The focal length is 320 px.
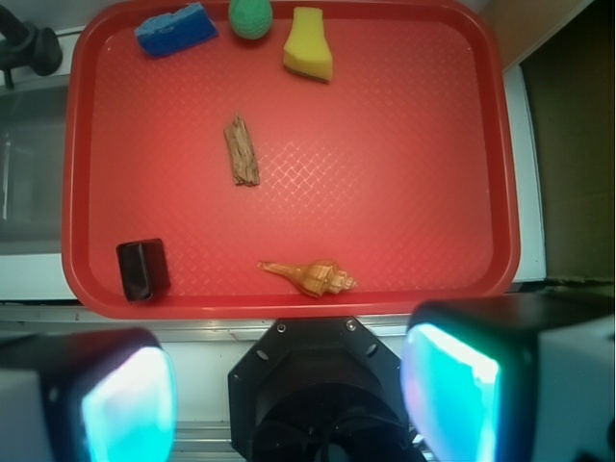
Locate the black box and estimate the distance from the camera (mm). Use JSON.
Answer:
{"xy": [143, 269], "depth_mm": 237}

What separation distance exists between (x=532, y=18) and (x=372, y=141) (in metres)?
0.178

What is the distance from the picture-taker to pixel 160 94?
0.291 meters

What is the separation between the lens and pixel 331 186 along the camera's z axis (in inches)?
11.36

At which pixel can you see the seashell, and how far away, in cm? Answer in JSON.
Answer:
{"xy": [310, 277], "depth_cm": 26.8}

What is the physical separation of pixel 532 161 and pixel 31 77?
508mm

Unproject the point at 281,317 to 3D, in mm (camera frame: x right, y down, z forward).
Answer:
(-9, 68, 264)

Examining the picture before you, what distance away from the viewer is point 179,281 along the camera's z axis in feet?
0.917

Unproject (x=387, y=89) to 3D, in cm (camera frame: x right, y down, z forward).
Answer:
(9.0, -13.8, 29.6)

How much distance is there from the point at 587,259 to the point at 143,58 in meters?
0.446

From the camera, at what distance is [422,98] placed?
29.6 centimetres

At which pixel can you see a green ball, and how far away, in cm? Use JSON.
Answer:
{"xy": [250, 17], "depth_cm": 26.8}

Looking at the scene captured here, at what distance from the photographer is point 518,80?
0.302 m

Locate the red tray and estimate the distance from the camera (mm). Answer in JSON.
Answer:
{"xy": [404, 192], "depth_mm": 289}

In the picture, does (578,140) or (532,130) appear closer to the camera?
(578,140)

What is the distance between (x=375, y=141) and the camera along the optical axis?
0.959 ft

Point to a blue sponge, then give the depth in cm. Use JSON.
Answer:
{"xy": [175, 29], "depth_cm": 27.6}

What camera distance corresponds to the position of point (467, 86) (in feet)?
0.978

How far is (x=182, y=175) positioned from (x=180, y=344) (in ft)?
0.493

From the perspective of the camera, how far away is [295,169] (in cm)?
28.9

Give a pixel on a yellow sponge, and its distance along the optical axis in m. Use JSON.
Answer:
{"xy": [309, 45], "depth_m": 0.273}
